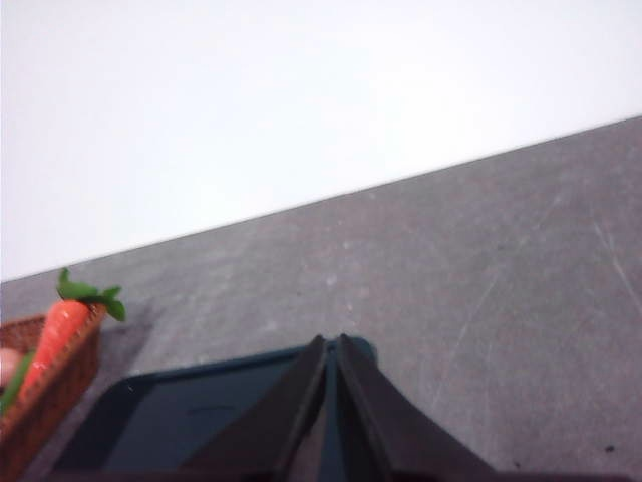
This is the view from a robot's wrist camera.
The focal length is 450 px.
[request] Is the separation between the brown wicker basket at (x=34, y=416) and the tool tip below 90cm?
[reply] Yes
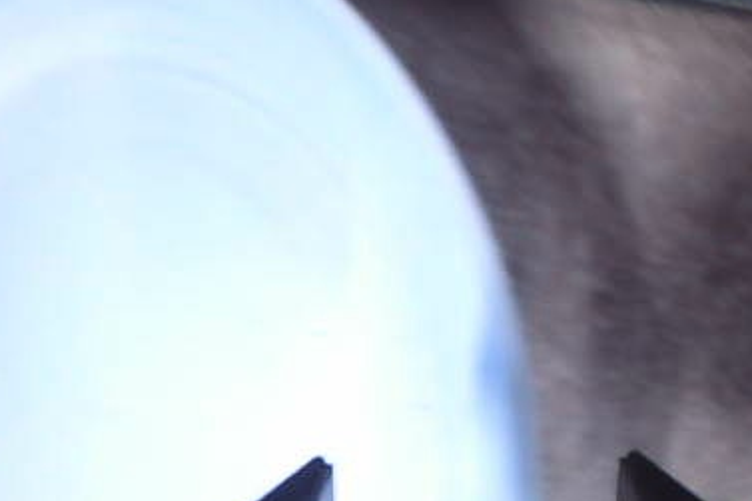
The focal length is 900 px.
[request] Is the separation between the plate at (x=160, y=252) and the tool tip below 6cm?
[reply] No
